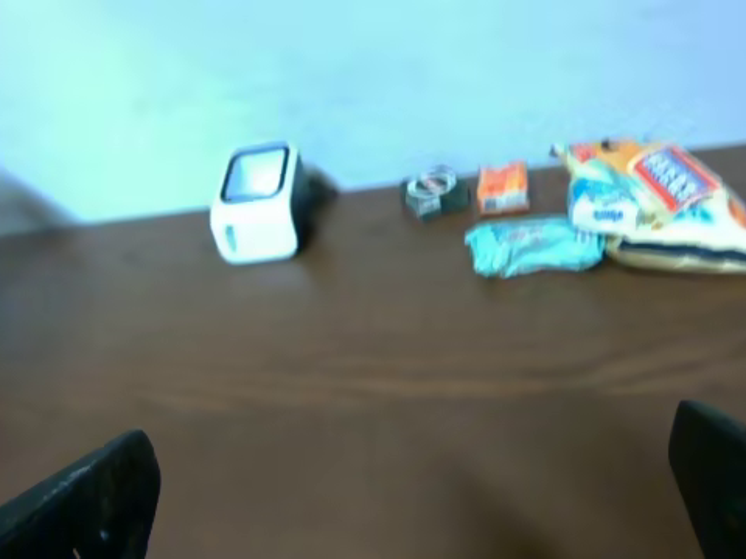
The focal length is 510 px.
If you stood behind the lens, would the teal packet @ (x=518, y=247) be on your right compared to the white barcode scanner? yes
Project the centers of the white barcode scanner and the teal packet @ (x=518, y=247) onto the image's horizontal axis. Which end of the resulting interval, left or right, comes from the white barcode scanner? left
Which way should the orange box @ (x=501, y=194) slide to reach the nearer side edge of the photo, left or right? right
